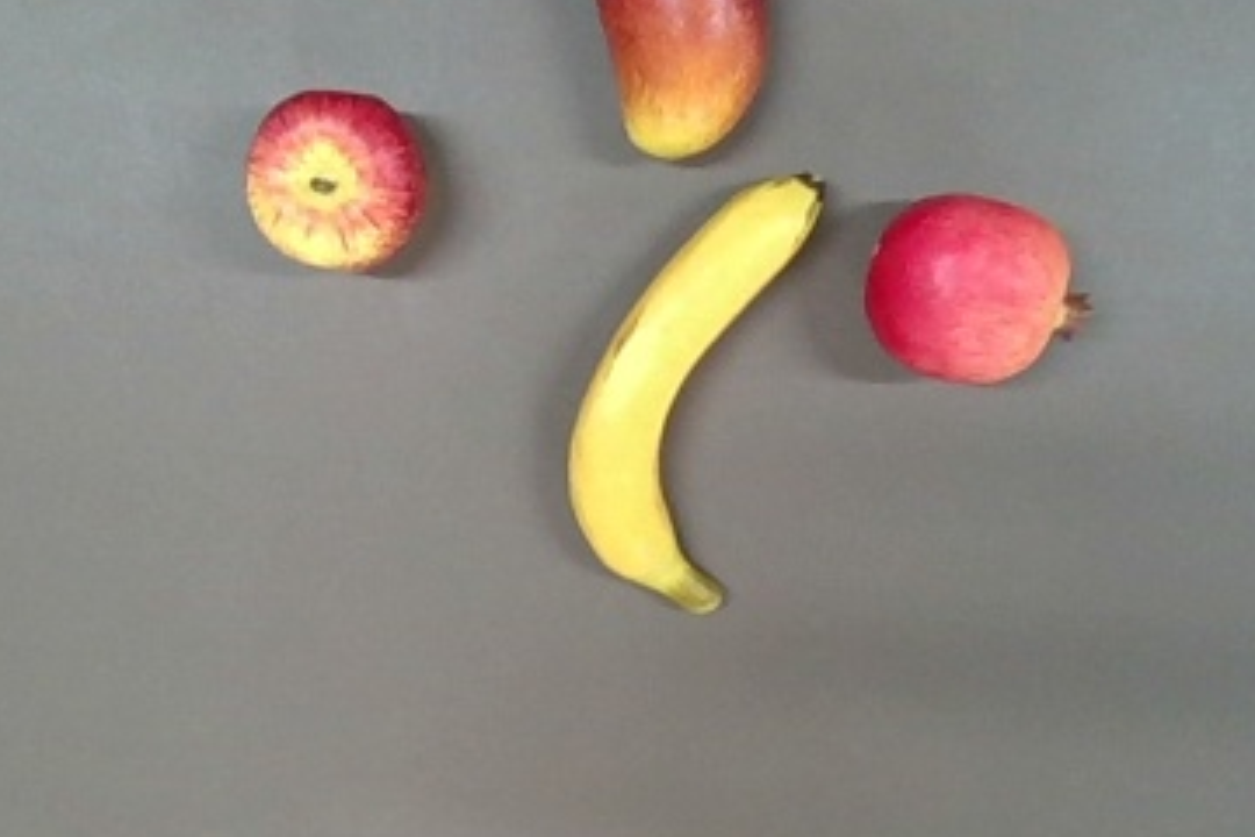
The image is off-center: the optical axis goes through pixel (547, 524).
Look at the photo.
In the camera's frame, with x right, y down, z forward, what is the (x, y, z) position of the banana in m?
[0.075, -0.108, 0.546]

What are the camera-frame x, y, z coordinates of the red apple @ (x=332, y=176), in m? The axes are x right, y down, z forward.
[-0.083, -0.135, 0.523]

